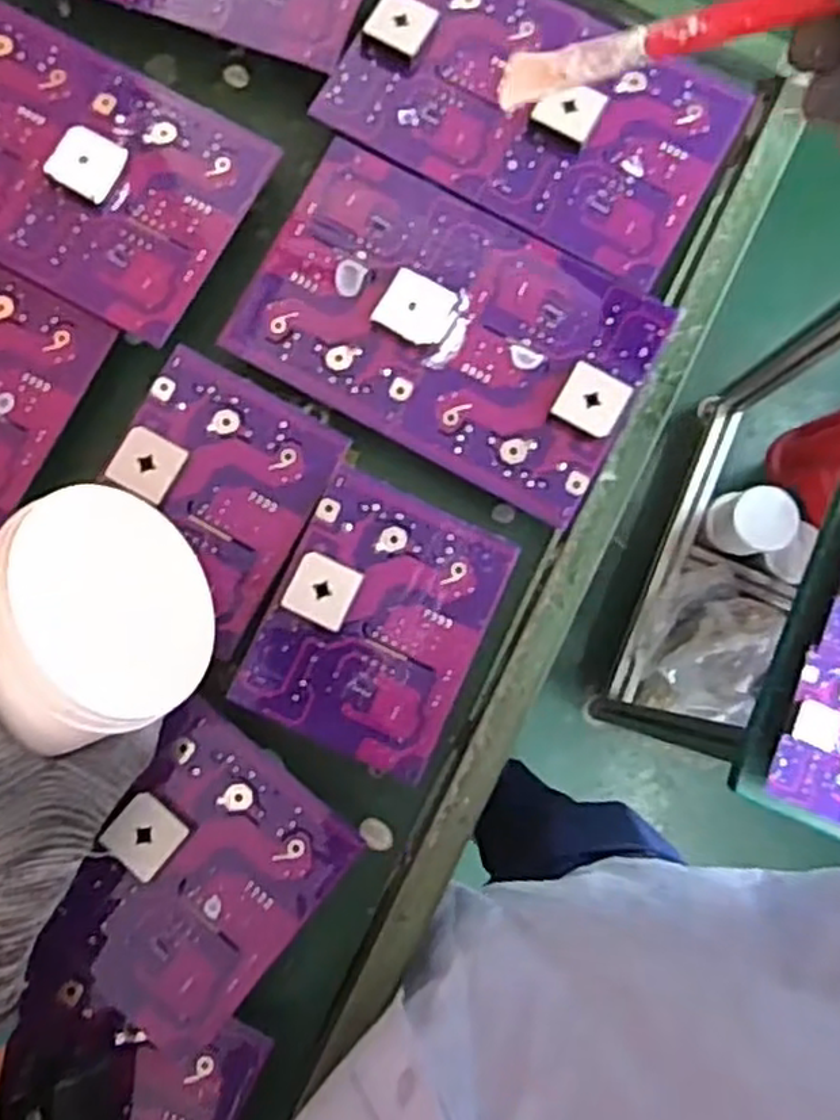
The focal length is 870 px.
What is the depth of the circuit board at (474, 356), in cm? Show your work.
Edges: (276, 234), (626, 418)
Physical size ≈ 20.0 cm
Size in the image = √((626 - 276)² + (418 - 234)²) = 395 px
Depth = focal length × physical size / size in the image = 870 × 20.0 / 395 = 44.1 cm
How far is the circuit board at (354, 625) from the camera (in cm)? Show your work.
Edges: (440, 509), (323, 747)
Physical size ≈ 12.8 cm
Size in the image = √((440 - 323)² + (747 - 509)²) = 265 px
Depth = focal length × physical size / size in the image = 870 × 12.8 / 265 = 42.0 cm
